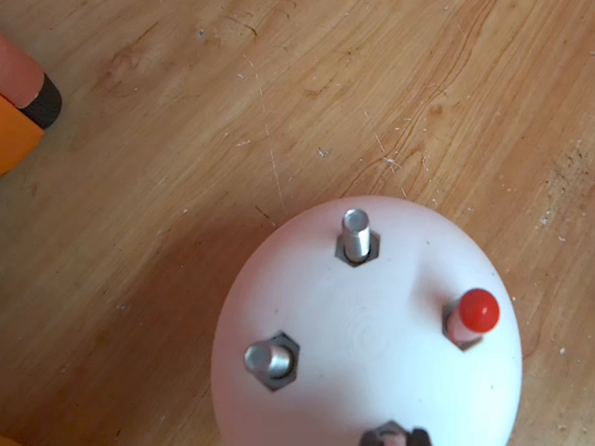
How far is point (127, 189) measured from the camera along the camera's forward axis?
0.283 metres

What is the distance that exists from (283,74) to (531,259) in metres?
0.196

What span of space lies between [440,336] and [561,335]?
13.8cm

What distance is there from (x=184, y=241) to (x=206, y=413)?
8.8 cm

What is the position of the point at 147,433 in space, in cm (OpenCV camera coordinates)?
(-7.0, 9.7, 23.7)

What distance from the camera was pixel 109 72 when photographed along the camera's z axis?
313mm

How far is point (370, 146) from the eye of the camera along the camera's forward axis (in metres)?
0.271

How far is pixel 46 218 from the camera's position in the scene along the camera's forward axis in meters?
0.284

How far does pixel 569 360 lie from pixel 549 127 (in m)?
0.140

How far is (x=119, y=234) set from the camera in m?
0.275

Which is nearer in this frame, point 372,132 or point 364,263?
point 364,263

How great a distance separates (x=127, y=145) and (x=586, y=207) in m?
0.287

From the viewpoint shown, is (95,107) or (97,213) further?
(95,107)

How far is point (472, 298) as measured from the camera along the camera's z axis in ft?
0.393

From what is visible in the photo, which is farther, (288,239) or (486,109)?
(486,109)

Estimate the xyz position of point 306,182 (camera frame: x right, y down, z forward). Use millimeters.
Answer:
(8, -23, 269)

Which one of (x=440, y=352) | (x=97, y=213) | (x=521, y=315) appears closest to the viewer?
(x=440, y=352)

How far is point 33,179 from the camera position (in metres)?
0.294

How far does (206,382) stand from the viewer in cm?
24.1

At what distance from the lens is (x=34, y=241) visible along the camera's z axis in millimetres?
280

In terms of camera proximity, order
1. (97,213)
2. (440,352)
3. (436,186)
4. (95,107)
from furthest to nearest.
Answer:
(95,107) → (97,213) → (436,186) → (440,352)

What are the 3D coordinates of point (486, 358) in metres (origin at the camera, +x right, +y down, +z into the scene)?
(0.061, 0.041, 0.130)

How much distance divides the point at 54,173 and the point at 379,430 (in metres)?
0.250
